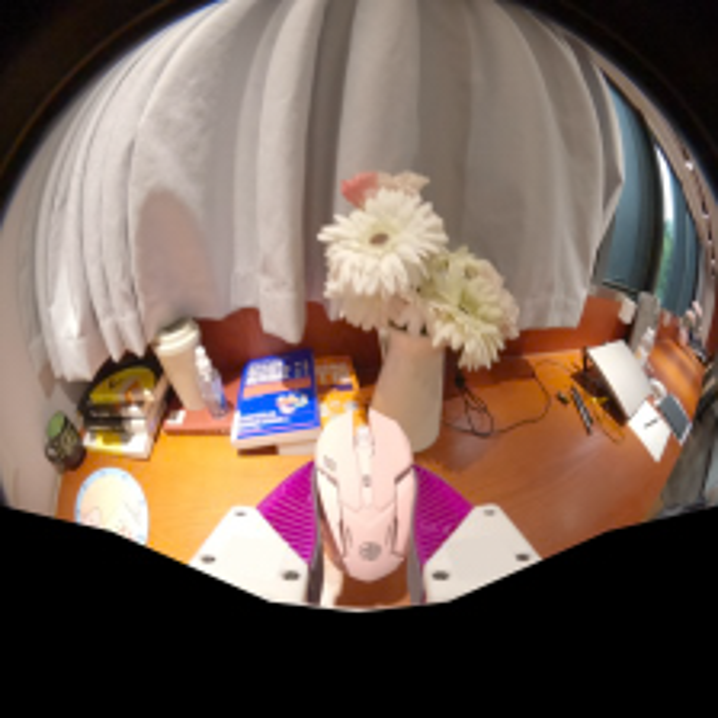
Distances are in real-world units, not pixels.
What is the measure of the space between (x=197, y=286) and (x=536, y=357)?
835mm

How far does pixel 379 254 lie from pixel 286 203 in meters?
0.135

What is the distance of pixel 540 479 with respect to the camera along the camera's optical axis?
373 mm

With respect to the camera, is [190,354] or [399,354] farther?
[190,354]

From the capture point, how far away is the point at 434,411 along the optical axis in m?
0.416

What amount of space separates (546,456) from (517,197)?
456 millimetres

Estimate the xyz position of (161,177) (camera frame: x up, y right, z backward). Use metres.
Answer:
(0.226, -0.248, -0.222)

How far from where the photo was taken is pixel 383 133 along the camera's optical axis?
0.277 meters

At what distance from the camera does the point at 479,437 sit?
46.1cm

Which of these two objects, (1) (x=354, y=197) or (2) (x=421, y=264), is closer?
(2) (x=421, y=264)

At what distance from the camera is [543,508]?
1.071 ft

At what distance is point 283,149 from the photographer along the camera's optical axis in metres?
0.235

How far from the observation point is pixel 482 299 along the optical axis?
0.888 ft

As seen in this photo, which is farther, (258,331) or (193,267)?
(258,331)

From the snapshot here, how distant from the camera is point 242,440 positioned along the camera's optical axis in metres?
0.388

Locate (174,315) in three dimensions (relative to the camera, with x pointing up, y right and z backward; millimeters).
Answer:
(69, -300, -379)

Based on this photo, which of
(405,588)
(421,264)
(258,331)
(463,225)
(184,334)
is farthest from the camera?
(258,331)

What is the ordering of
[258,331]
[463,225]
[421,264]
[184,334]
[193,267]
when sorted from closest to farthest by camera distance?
[421,264]
[193,267]
[184,334]
[463,225]
[258,331]

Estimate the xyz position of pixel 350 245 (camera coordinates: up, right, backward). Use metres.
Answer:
(0.104, -0.008, -0.244)

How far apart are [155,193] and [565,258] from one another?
2.270ft

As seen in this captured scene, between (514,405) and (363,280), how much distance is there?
478 mm

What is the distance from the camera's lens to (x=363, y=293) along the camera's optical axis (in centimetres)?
23.0

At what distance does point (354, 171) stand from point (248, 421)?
1.298 feet
